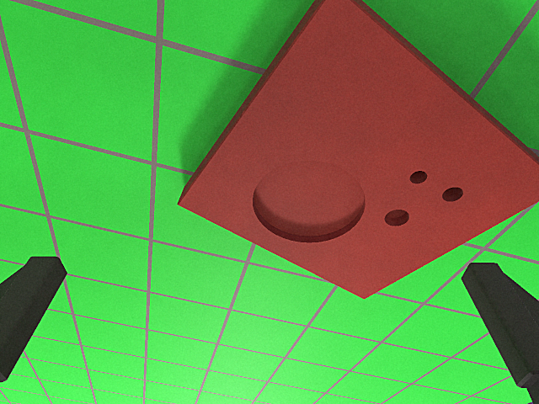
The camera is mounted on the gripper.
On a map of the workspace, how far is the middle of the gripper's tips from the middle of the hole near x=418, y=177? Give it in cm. 5.0 centimetres
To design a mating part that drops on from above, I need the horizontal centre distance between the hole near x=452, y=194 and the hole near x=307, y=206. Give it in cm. 5.3 centimetres
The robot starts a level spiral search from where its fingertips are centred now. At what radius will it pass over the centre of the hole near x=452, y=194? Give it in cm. 6.5 centimetres
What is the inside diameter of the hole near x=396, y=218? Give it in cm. 0.9 centimetres
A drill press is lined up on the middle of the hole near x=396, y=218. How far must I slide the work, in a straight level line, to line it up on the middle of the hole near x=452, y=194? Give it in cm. 2.1 centimetres
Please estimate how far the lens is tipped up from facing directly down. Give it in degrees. 43°
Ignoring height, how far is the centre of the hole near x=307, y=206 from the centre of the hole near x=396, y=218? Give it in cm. 3.5 centimetres
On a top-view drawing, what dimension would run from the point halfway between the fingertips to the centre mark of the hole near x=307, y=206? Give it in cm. 2.3 centimetres
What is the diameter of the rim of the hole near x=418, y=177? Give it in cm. 0.6 centimetres
